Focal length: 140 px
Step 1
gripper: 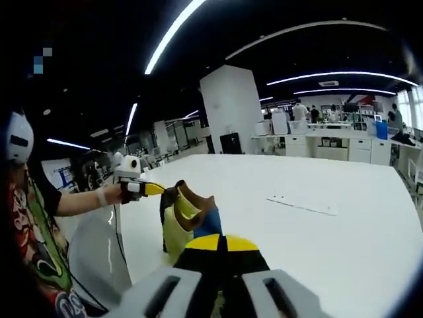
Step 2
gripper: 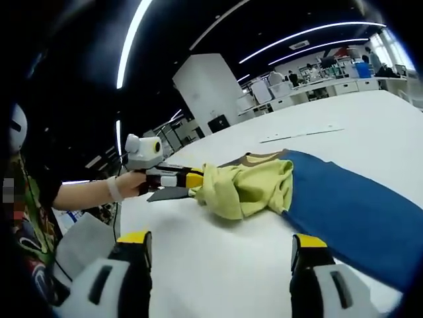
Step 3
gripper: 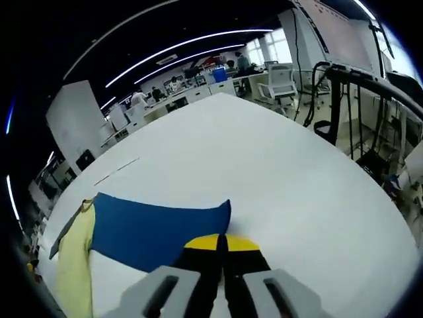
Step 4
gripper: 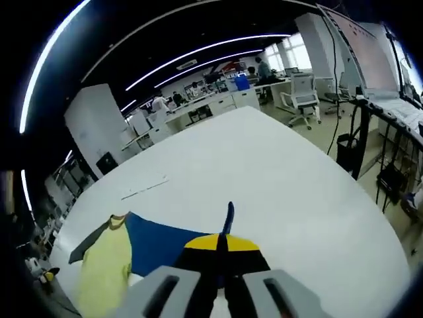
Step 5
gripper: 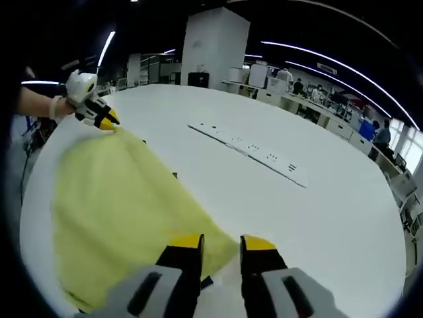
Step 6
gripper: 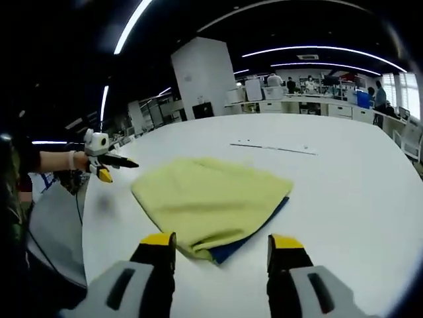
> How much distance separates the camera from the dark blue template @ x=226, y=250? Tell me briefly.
Maybe 14.7 cm.
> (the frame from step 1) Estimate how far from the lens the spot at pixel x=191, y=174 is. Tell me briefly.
Somewhere near 108.3 cm.
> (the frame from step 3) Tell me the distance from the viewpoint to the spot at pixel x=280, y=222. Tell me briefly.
Looks like 13.8 cm.
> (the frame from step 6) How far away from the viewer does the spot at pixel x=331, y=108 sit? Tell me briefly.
Maybe 138.3 cm.
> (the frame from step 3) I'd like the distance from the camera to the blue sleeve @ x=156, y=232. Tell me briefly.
Around 17.2 cm.
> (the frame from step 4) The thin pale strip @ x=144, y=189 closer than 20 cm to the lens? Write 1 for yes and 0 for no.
0
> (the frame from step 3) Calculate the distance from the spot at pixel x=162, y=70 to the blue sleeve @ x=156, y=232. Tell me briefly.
Roughly 675.9 cm in a straight line.
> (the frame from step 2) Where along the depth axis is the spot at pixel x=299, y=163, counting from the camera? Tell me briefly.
Depth: 23.9 cm.
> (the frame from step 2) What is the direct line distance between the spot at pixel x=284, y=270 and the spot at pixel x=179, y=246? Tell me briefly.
Approximately 17.6 cm.
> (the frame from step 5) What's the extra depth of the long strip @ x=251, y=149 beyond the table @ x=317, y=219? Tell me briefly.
by 12.1 cm
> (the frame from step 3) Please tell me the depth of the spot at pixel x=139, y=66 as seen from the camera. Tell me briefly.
It's roughly 362.0 cm from the lens.
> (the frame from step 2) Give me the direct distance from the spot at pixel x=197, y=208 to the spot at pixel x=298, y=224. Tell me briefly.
Straight line: 21.7 cm.
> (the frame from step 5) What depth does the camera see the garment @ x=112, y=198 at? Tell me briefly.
The garment @ x=112, y=198 sits about 13.2 cm away.
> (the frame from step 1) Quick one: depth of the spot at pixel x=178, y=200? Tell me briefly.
Estimated at 18.0 cm.
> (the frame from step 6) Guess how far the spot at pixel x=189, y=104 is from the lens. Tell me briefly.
The spot at pixel x=189, y=104 sits about 295.0 cm away.
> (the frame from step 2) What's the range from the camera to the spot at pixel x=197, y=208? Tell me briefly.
Around 29.9 cm.
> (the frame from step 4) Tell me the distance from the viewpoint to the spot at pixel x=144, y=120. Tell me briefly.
208.8 cm.
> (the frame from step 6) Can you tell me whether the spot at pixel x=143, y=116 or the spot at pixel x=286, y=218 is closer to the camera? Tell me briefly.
Going with the spot at pixel x=286, y=218.
